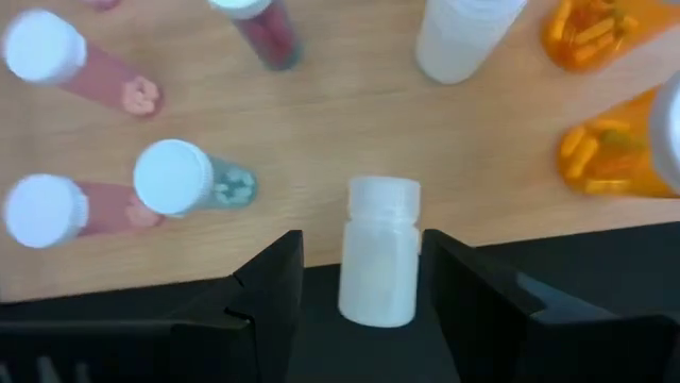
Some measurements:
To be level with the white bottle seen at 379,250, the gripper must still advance 1.0 inches.
